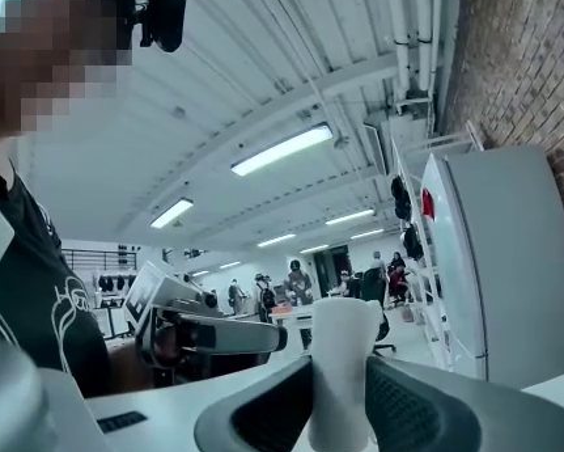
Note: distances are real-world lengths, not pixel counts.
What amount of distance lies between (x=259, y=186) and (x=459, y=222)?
10.796 feet

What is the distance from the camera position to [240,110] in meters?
2.127

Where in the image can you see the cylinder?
(340, 372)

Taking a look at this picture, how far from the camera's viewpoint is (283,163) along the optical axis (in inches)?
120.48

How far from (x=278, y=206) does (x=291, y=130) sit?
1.763m

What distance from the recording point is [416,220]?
3.736ft

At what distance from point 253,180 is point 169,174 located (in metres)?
1.280

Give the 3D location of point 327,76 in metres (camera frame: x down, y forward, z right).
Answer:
(-1.473, 1.714, 0.361)

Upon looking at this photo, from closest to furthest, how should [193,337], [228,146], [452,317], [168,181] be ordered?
[193,337], [452,317], [228,146], [168,181]

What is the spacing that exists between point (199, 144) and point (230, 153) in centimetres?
41.6

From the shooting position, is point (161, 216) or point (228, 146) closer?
point (228, 146)

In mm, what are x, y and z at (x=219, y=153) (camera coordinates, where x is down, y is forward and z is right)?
(-867, 2424, -771)

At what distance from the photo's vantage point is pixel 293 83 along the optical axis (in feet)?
6.069

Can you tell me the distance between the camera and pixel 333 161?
312.1 centimetres

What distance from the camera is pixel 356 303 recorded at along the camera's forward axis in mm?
97

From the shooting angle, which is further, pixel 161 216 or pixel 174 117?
pixel 161 216

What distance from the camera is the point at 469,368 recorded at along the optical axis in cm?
46.5

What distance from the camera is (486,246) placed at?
0.496 m
